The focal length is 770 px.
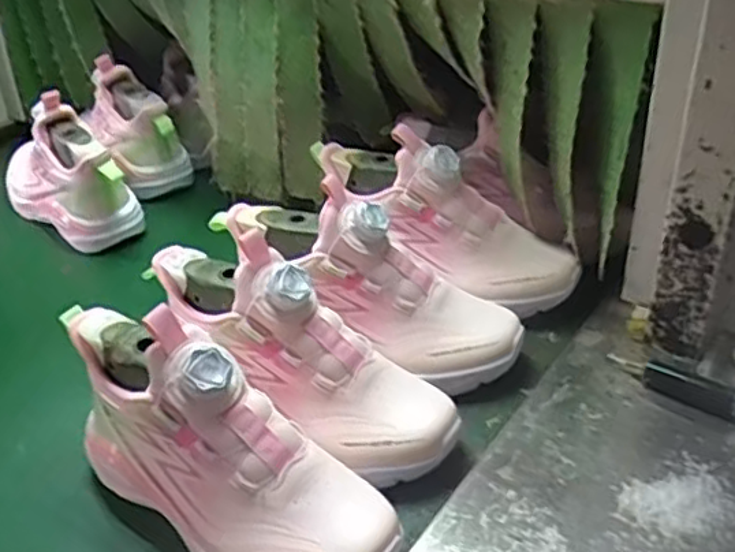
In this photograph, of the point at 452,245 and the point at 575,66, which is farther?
the point at 452,245

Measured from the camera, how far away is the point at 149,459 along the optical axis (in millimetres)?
458

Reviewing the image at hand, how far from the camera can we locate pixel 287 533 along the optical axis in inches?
16.51

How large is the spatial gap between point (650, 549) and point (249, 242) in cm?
29.8

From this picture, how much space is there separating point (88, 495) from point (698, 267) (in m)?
0.43

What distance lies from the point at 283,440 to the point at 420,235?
246mm

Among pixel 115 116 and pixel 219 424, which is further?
pixel 115 116

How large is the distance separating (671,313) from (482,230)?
159 mm

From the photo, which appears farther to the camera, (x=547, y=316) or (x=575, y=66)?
(x=547, y=316)

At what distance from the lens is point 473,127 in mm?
684

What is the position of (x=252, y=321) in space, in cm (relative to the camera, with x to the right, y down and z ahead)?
(-7.4, 2.9, 49.7)

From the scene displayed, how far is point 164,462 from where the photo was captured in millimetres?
451

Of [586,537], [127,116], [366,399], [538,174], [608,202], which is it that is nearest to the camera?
[586,537]

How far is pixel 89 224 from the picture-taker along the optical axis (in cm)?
73.1

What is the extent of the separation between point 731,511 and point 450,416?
169 millimetres

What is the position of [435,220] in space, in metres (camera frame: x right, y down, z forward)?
(0.054, -0.044, 0.621)

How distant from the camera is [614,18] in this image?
501mm

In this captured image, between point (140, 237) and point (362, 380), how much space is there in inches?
14.22

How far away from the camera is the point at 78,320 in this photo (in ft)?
1.61

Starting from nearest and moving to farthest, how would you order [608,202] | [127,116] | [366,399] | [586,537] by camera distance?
[586,537], [366,399], [608,202], [127,116]

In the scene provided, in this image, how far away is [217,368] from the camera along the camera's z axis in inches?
16.73

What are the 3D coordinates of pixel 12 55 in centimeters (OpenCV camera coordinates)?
(-41.7, -26.0, 90.9)

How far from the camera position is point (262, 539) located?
1.381 feet
